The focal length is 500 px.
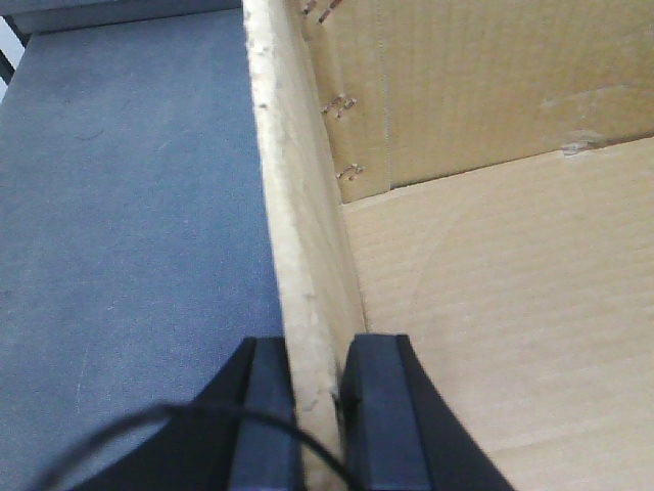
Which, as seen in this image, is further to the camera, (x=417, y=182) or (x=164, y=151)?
(x=164, y=151)

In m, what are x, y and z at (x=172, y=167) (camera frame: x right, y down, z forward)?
(-0.178, -0.070, 0.631)

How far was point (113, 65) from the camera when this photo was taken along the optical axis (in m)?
0.77

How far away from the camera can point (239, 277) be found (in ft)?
1.64

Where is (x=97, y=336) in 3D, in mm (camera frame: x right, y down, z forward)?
(-211, 109, 495)

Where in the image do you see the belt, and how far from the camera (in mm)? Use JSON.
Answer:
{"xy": [134, 205], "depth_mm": 601}

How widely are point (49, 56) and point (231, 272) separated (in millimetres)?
546

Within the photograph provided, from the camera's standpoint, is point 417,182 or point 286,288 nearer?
point 286,288

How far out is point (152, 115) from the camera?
696 millimetres

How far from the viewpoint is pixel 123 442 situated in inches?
14.79

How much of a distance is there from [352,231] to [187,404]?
25.4 centimetres

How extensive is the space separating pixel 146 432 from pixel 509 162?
32.5cm

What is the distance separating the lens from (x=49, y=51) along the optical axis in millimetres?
814

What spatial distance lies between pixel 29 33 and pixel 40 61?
0.351 feet

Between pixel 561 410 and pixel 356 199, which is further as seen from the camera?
pixel 356 199

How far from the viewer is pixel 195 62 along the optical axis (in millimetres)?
753

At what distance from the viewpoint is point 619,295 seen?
28.0cm

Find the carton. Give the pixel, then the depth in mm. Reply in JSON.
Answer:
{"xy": [491, 257], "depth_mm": 298}

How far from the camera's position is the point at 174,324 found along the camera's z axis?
494 mm
